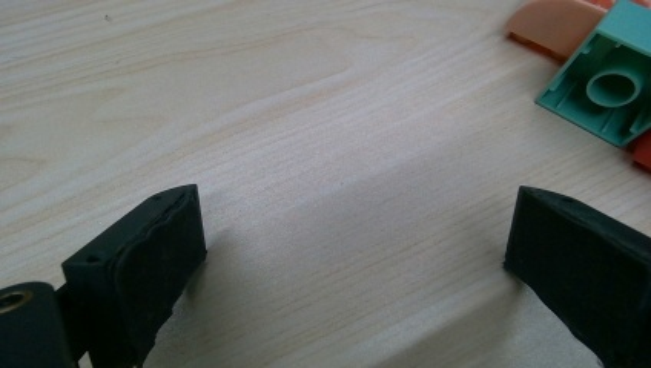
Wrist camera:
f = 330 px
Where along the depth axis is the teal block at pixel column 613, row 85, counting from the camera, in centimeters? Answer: It's 10.9 centimeters away.
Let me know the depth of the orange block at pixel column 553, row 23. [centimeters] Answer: 12.5 centimeters.
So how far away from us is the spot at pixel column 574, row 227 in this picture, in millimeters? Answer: Its depth is about 64 millimeters.
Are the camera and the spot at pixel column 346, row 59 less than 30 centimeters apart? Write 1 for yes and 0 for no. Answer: 1
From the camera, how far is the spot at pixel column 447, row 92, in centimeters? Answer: It's about 12.6 centimeters away.
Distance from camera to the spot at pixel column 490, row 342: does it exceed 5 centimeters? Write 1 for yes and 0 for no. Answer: 1
